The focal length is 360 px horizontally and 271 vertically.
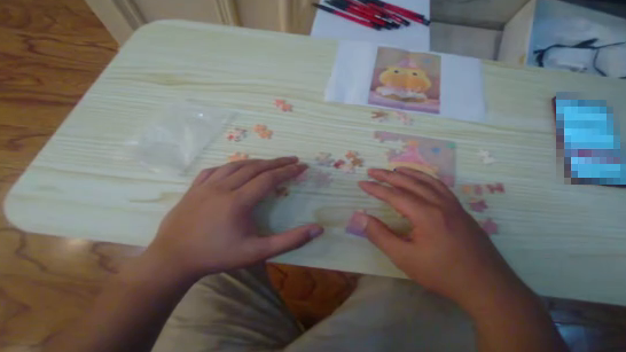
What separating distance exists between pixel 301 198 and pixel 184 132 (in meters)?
0.17

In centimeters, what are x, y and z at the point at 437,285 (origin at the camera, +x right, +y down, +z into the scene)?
(9.9, 11.1, 30.5)

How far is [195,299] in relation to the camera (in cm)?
52.0

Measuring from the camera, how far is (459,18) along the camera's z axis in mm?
807

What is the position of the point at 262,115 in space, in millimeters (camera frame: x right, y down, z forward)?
(-61, -98, 434)

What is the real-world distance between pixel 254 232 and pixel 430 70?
1.191 ft

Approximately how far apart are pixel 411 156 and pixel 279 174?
16.5 centimetres

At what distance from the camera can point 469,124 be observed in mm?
440

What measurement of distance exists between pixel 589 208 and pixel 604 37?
0.63 m

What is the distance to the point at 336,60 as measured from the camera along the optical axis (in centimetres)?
47.4

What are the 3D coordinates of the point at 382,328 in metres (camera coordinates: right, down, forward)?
(0.087, 0.242, 0.492)

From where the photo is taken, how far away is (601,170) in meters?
0.40

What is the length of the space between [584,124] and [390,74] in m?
0.27

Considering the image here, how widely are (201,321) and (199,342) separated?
0.03 m

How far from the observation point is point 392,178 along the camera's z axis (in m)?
0.36

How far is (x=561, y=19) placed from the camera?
0.71 meters

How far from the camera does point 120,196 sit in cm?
39.0

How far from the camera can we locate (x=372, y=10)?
0.60m
